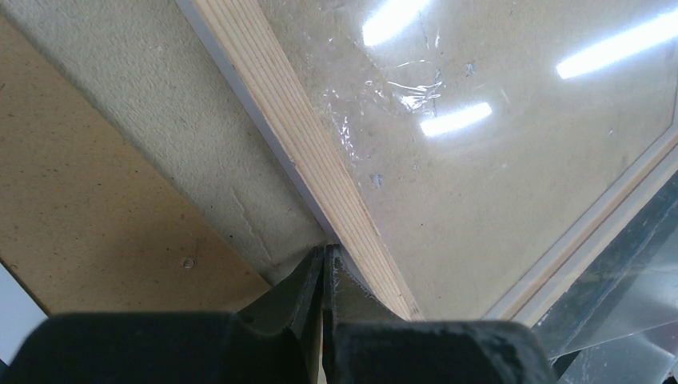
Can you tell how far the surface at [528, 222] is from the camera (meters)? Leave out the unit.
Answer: 0.236
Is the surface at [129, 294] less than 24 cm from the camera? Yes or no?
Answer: Yes.
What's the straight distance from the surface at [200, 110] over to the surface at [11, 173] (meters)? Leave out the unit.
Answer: 0.051
